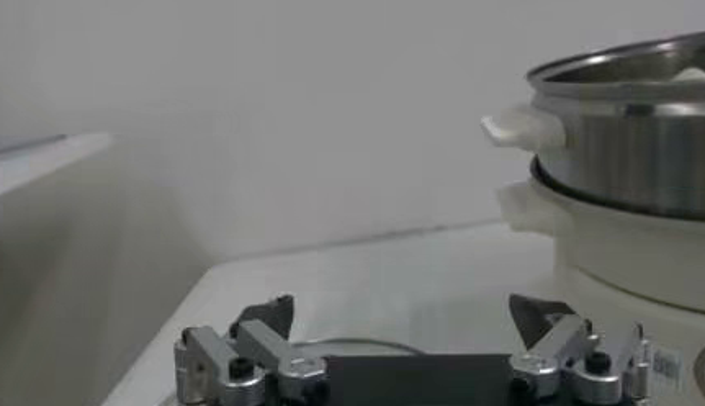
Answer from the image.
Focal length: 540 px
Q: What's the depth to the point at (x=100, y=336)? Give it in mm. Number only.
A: 815
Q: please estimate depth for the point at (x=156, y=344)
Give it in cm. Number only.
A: 56.2
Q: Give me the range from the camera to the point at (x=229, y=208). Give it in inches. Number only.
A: 29.1
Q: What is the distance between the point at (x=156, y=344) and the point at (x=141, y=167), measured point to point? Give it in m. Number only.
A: 0.269
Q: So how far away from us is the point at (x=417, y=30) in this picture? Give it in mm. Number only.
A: 651
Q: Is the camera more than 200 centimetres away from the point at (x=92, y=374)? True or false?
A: False.
